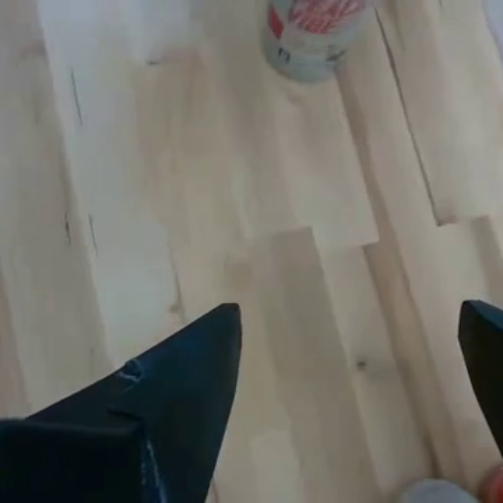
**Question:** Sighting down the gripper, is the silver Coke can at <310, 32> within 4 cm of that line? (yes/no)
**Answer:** No.

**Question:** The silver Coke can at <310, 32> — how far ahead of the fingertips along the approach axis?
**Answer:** Around 20.4 cm.

